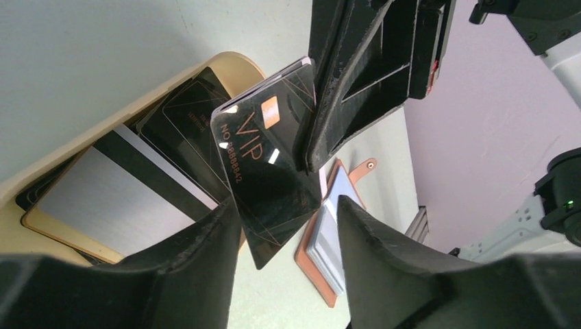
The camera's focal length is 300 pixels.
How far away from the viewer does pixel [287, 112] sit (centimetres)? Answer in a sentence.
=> Pixel [287, 112] is at a depth of 12.3 centimetres.
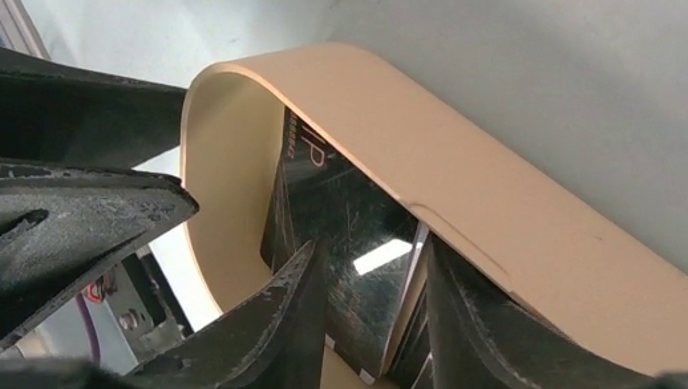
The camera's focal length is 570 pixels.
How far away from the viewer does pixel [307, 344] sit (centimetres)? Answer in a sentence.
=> Pixel [307, 344] is at a depth of 9.5 centimetres.
